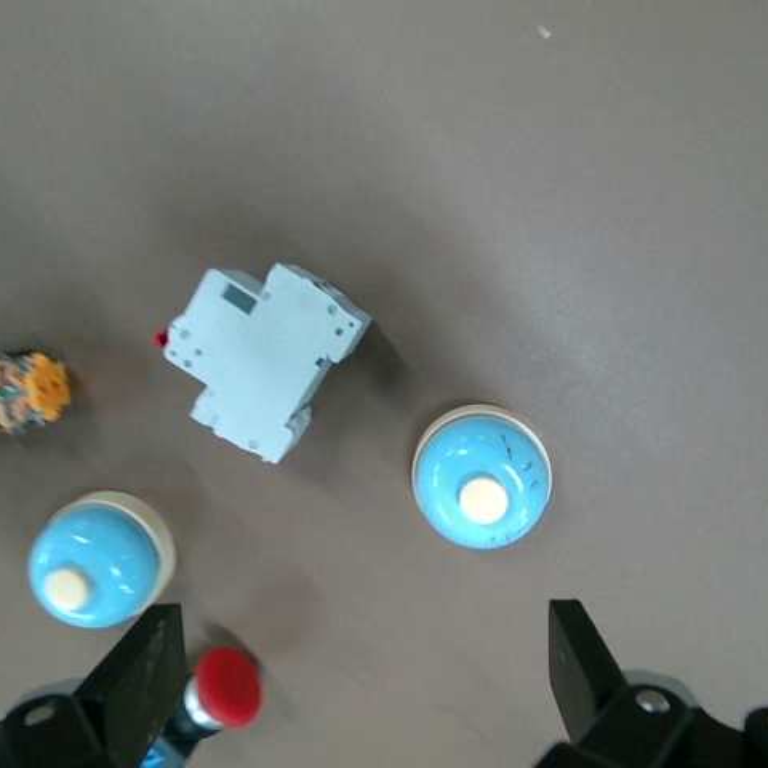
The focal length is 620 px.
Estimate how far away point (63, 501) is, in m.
0.314
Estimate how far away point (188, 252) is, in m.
0.288
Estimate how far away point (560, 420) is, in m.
0.287
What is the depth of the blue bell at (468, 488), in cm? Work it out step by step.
True size ~ 5.9 cm
Opposite edges: (432, 525), (528, 429)
Apparent size = sqrt((528 - 432)**2 + (525 - 429)**2) = 136 px
Distance = focal length * true size / apparent size = 620 * 5.9 / 136 = 26.9 cm
